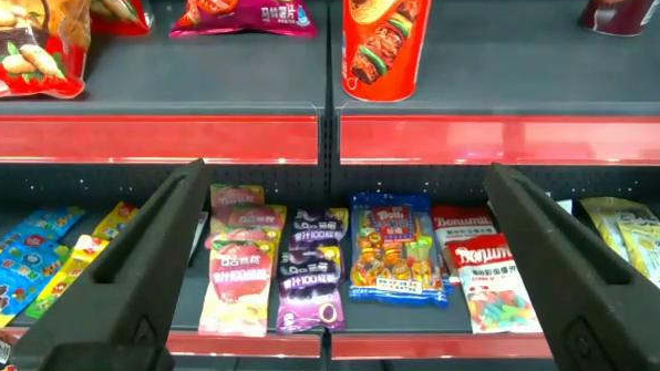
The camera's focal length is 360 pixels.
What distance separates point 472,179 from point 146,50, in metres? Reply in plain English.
The distance separating point 472,179 and point 146,50 is roughly 0.629 metres.

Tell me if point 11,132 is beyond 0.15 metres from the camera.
Yep.

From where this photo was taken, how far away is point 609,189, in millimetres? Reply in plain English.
Point 609,189 lies at roughly 782 millimetres from the camera.

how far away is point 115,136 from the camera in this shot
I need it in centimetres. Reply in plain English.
Point 115,136 is at a depth of 29.7 centimetres.

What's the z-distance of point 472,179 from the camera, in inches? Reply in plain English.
From the lens, point 472,179 is about 29.5 inches away.

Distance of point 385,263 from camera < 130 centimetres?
Yep.

